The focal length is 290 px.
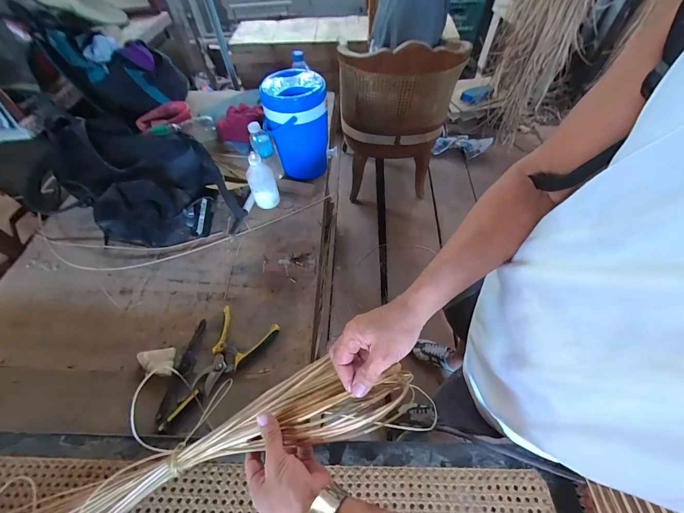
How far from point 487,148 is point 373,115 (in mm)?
969

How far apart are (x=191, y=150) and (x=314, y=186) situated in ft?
1.157

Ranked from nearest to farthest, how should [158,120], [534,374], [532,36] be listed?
[534,374] → [158,120] → [532,36]

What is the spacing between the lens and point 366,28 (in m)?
1.803

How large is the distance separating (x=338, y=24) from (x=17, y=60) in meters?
1.536

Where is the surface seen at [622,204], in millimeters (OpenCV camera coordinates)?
(213, -40, 220)

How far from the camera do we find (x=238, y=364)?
0.594 metres

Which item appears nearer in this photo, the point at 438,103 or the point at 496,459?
the point at 496,459

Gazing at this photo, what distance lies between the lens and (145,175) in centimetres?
83.5

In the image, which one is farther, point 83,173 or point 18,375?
point 83,173

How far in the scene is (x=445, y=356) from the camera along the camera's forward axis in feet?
3.841

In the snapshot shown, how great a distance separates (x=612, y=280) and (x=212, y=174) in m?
0.873

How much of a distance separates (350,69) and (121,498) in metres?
1.381

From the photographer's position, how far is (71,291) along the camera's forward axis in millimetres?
707

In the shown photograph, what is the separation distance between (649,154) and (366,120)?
4.191 ft

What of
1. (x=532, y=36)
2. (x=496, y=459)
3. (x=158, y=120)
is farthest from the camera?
(x=532, y=36)

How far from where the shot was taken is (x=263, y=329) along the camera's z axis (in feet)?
2.138

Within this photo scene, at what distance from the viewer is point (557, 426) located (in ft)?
0.956

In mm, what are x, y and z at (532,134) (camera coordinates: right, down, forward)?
(1324, -853, 2020)

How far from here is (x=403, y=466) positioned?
0.433 m

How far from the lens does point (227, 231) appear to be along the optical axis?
0.797m

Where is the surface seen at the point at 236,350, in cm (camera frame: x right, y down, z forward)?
(-22.6, 20.0, 61.9)

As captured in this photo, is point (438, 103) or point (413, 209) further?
point (413, 209)
